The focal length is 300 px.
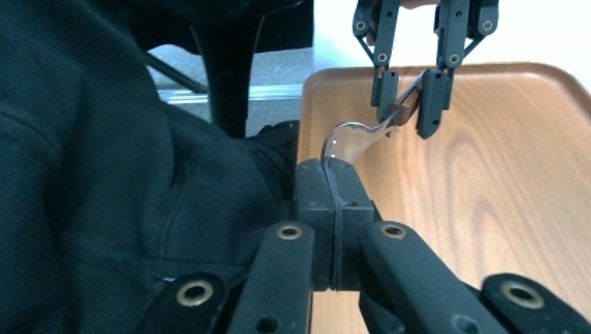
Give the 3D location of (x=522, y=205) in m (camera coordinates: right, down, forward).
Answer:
(0.170, 0.029, 0.225)

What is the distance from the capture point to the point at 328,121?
300mm

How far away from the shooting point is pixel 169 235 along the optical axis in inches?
8.40

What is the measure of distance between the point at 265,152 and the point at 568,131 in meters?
0.28

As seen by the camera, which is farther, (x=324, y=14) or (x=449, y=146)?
(x=324, y=14)

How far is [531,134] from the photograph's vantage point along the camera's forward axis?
0.27 meters

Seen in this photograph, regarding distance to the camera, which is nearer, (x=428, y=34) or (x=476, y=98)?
(x=476, y=98)

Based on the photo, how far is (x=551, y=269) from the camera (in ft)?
0.64

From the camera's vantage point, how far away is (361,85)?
0.33 meters

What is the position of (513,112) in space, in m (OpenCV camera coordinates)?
(0.208, -0.052, 0.285)

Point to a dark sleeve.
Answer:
[105, 173]

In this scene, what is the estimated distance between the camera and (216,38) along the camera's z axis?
1.374ft

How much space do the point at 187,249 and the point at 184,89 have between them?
1.57m

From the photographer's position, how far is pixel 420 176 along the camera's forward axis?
0.25 metres

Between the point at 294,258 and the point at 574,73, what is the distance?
0.40 m

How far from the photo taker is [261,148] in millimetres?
332

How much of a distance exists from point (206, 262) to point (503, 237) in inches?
8.12

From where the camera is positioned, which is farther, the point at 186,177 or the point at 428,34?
the point at 428,34
